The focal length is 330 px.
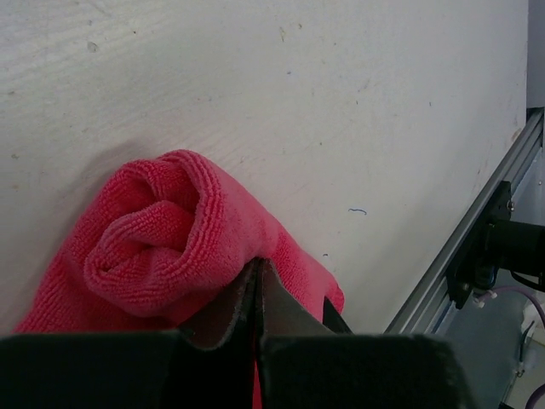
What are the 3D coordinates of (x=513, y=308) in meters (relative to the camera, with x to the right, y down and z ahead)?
(0.462, 0.197, 0.643)

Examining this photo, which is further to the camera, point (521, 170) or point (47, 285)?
point (521, 170)

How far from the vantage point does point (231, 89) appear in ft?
0.534

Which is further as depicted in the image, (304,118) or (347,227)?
(347,227)

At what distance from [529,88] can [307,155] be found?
560mm

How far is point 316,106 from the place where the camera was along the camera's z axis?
20.4 cm

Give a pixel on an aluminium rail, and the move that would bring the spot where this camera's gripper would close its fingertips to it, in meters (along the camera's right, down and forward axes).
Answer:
[447,250], offset (0.206, 0.027, 0.237)

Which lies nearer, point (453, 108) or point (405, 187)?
point (405, 187)

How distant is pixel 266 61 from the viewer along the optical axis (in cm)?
17.4

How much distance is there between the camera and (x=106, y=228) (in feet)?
0.370

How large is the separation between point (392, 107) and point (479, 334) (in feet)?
1.437

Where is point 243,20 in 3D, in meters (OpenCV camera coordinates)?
(-0.017, -0.091, 0.161)

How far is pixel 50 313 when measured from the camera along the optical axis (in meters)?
0.115

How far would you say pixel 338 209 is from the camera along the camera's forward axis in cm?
23.4

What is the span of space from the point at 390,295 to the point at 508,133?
0.345 m

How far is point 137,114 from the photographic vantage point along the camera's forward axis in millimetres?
135

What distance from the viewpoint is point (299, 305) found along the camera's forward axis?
91mm

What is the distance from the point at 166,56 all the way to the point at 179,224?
7.5 cm

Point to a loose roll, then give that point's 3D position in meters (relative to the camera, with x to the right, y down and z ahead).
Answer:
[161,230], at (-0.039, 0.008, 0.111)
